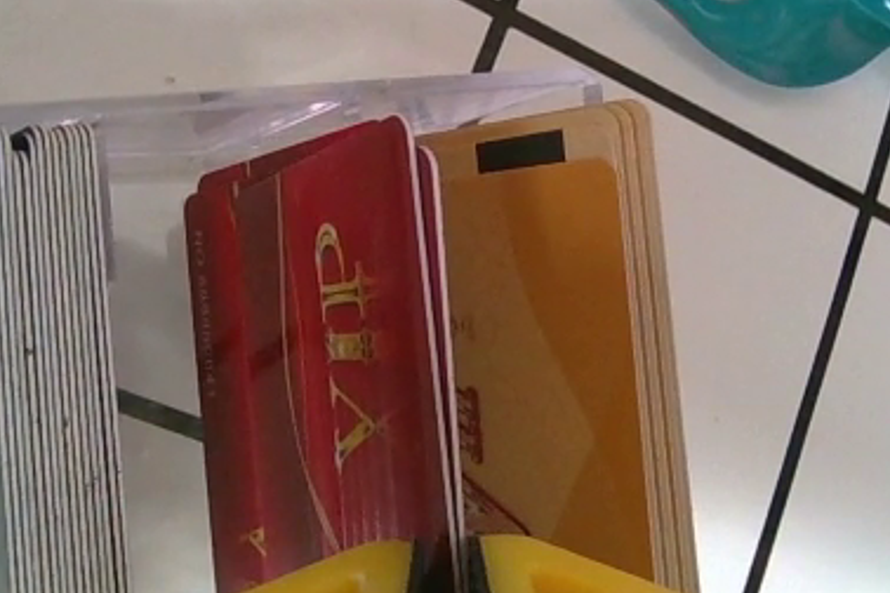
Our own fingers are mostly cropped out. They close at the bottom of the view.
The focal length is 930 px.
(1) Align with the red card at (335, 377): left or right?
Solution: left
